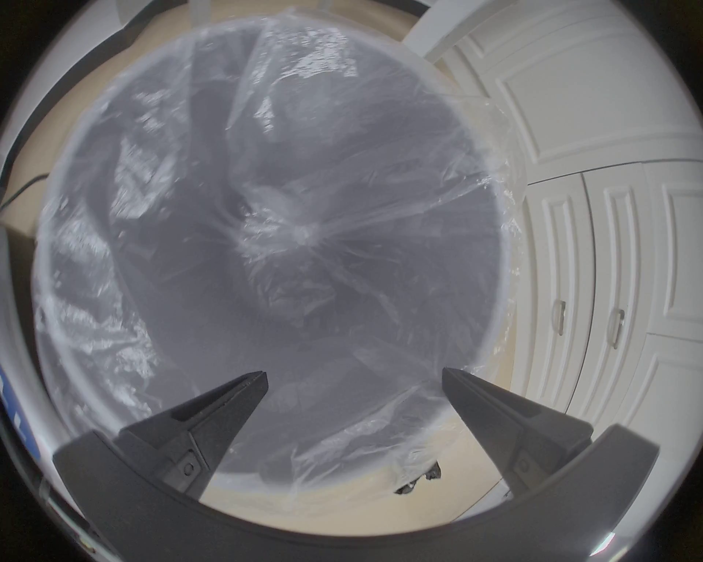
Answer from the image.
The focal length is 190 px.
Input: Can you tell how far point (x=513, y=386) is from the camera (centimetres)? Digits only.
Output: 55.8
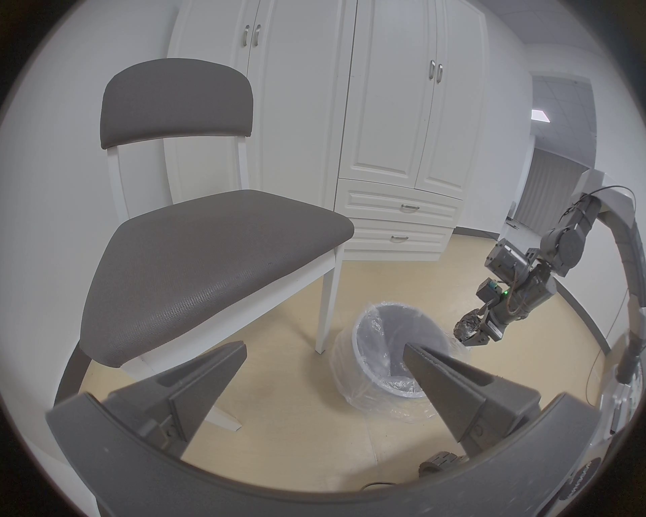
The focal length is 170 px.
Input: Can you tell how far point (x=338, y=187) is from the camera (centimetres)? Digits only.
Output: 74.6
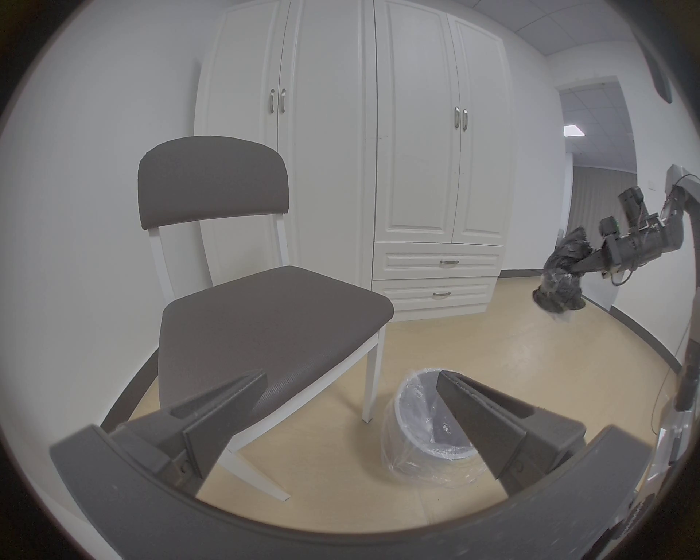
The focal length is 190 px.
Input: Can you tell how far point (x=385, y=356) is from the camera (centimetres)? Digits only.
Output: 79.3
